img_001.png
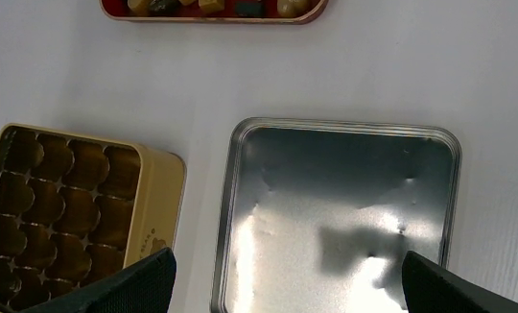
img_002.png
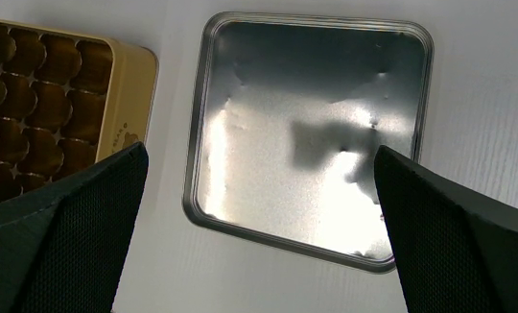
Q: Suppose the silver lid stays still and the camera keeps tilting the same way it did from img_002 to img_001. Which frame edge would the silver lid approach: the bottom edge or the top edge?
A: The bottom edge.
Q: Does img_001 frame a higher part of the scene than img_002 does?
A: Yes.
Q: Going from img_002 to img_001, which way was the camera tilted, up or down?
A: Up.
